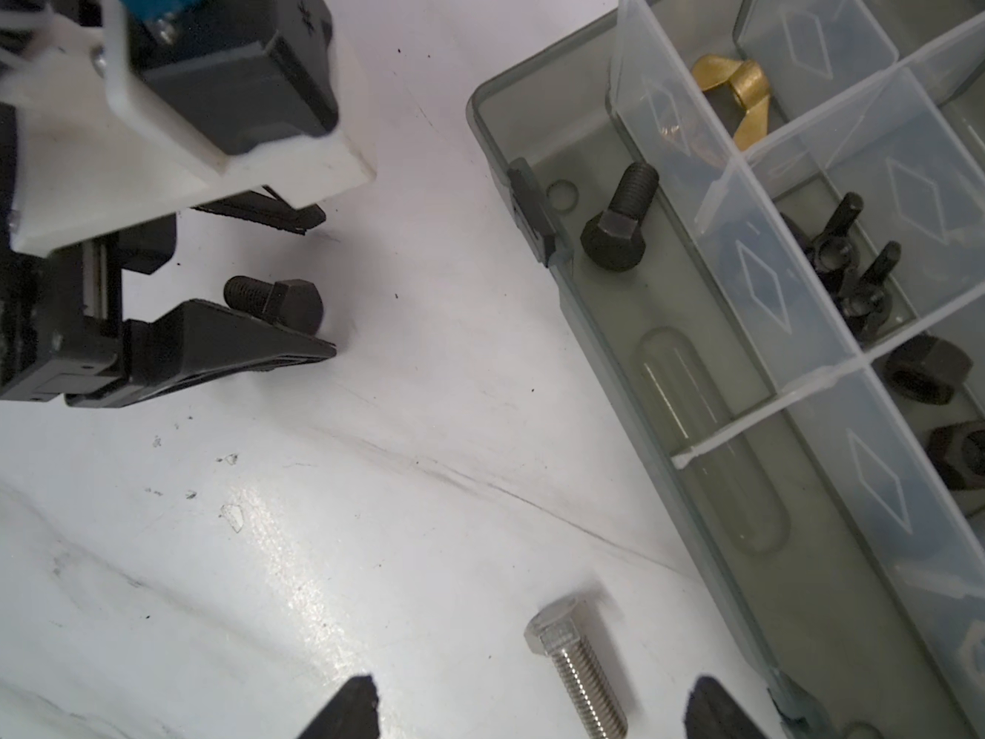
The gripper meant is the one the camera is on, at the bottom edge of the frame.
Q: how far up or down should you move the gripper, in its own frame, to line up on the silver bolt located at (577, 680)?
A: down by 72 mm
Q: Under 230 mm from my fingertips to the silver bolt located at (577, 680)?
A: yep
